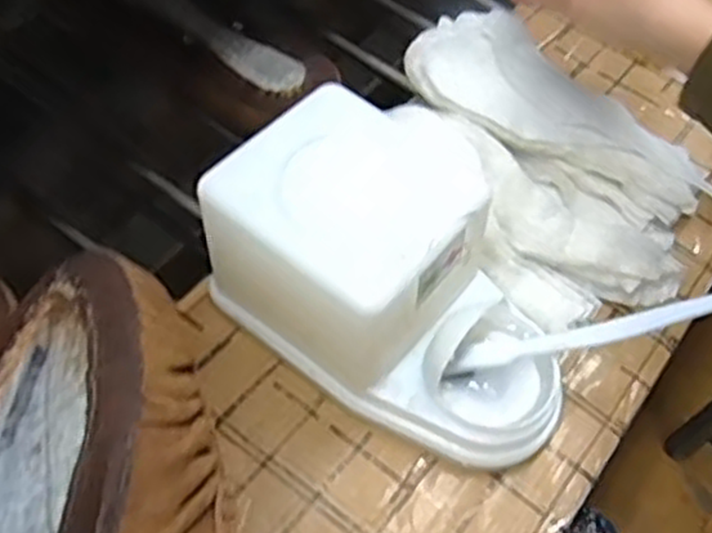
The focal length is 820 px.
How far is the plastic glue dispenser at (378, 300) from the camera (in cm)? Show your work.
Opposite edges: (224, 156), (561, 419)
Real size ≈ 21.2 cm
Apparent size = √((561 - 224)² + (419 - 156)²) = 427 px
Depth = focal length · real size / apparent size = 820 · 21.2 / 427 = 40.7 cm
